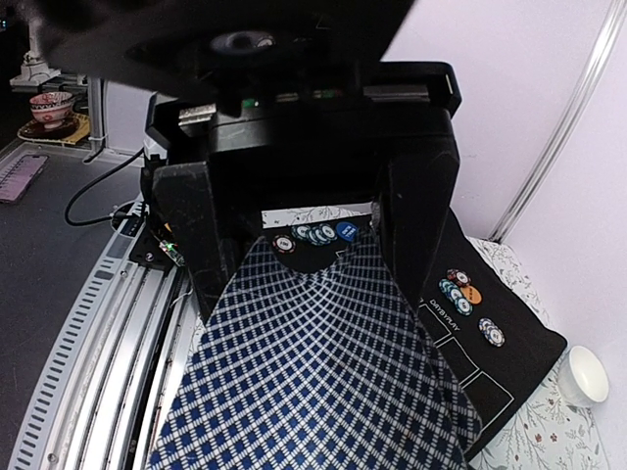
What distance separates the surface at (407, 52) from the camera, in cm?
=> About 54.4 centimetres.
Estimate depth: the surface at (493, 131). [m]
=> Approximately 0.645 metres.
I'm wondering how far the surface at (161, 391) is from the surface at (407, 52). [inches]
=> approx 26.1 inches
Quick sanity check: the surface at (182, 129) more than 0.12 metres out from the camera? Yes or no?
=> No
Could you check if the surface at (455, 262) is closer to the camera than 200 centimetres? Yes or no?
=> Yes
